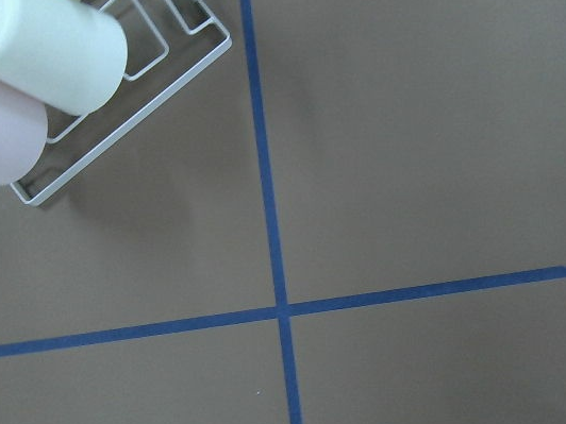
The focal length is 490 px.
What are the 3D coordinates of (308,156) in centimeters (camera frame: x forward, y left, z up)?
(41.8, -2.1, 4.7)

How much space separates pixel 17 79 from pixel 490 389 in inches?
15.77

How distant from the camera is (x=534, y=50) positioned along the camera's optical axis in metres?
0.415

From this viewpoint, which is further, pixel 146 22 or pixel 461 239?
pixel 146 22

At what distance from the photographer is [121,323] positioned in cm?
41.3

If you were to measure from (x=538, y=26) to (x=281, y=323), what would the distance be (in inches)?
13.10

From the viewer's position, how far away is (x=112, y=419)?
40.5 centimetres

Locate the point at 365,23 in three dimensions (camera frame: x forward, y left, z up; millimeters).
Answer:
(428, -72, 163)

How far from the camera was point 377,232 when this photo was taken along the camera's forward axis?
1.334 ft

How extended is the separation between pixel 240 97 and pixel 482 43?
211mm

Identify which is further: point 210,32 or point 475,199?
point 210,32

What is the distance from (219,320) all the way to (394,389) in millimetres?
150

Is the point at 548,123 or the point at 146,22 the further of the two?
the point at 146,22

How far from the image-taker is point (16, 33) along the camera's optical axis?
0.925ft

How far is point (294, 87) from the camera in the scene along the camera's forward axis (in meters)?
0.426

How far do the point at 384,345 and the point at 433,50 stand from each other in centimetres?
25.2

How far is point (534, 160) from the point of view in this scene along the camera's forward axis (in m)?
0.404

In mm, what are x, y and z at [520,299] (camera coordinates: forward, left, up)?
(392, -190, -70)

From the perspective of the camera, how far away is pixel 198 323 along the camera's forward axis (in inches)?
16.09

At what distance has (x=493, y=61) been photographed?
0.416 metres

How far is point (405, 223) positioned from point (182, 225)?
7.34 inches
